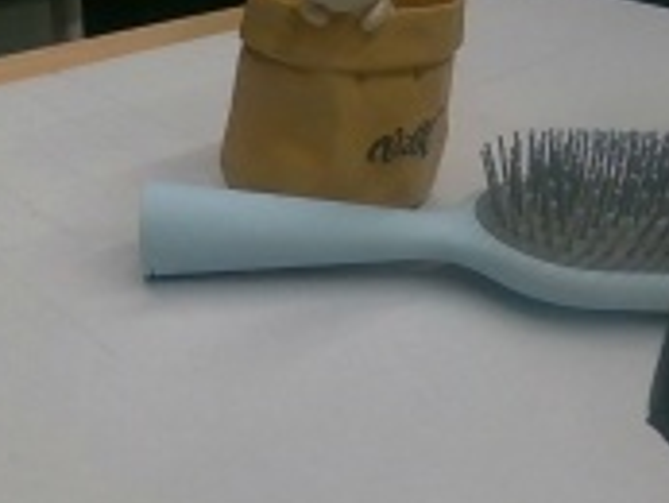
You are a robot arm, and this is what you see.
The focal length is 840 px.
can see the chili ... No.
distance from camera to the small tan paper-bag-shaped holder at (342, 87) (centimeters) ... 27.7
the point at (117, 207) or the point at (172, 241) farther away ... point at (117, 207)
